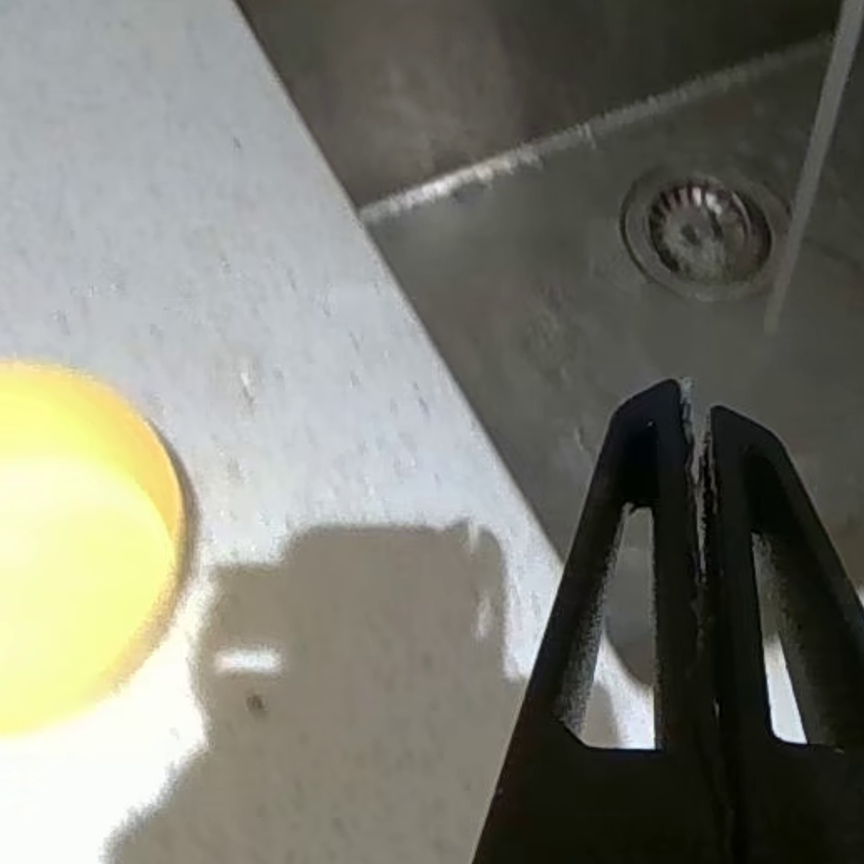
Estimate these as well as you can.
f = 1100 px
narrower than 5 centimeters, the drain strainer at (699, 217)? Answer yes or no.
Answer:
No.
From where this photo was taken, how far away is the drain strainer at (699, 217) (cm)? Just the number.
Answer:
73.4
